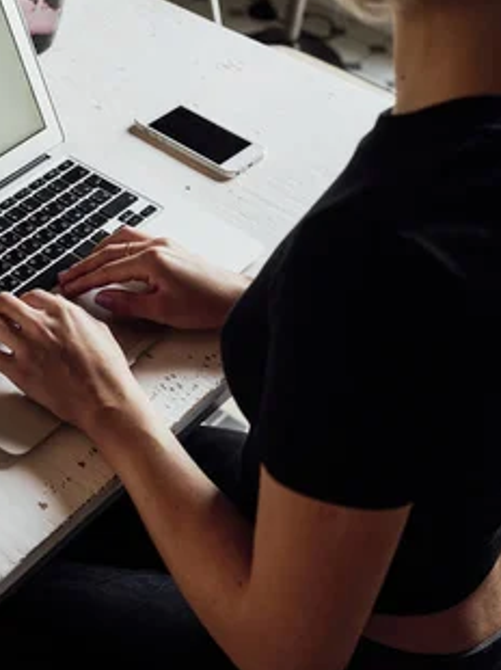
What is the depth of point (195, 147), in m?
1.352
